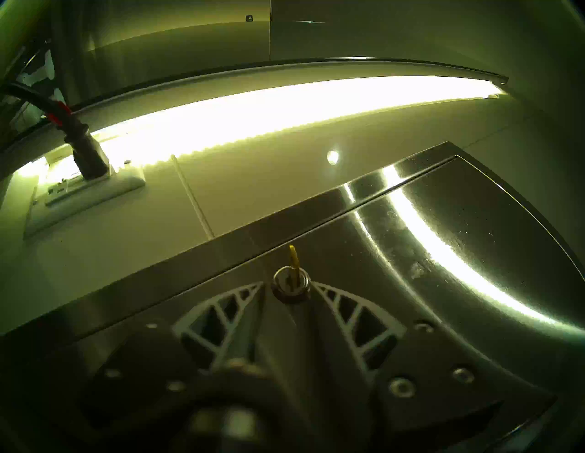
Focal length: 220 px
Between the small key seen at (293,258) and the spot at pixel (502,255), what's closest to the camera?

the small key seen at (293,258)

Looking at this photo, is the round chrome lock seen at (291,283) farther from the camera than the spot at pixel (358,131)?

no

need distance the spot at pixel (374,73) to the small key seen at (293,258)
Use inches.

around 13 inches

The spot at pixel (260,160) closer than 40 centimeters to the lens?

yes

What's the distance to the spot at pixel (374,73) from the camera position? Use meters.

around 0.31 meters

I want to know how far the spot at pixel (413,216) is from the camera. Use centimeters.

around 17 centimeters

